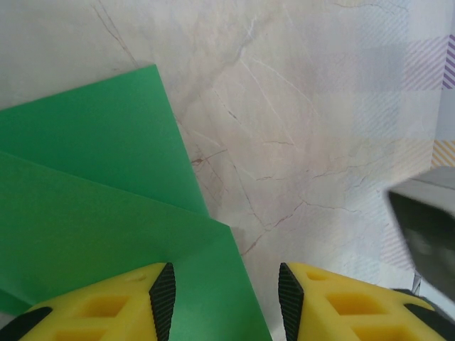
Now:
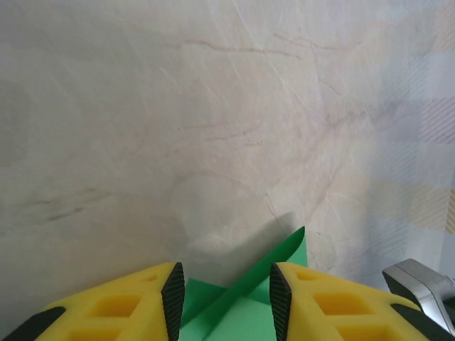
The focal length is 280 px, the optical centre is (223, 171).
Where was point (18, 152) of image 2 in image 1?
out of view
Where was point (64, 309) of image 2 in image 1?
on the gripper
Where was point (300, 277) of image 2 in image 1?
on the gripper
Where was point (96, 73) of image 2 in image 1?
out of view
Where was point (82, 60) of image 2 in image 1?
out of view
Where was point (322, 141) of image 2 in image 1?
out of view
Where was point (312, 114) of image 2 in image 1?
out of view
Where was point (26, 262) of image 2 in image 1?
out of view
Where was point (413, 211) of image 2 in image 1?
[389, 144]
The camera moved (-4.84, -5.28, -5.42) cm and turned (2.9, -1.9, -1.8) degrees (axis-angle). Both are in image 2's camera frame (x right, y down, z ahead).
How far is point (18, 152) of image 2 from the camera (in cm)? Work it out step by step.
Same point in image 1: out of view, so can't triangulate
Depth ≈ 6.2 cm
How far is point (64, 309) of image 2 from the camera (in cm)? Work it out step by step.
Same point in image 1: it moves with the camera, so can't triangulate
Depth ≈ 6.2 cm
